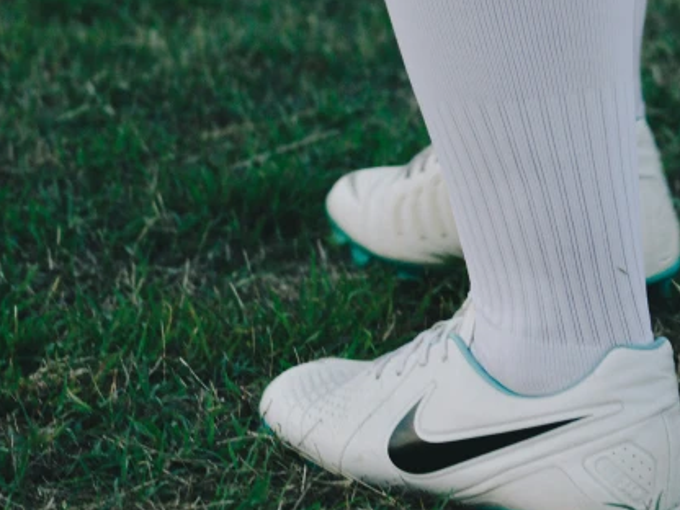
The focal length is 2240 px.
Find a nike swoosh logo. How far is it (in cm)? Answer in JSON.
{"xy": [455, 448], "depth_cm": 110.9}
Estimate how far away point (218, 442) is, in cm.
117.3
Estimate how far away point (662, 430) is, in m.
1.088
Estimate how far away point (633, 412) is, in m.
1.082
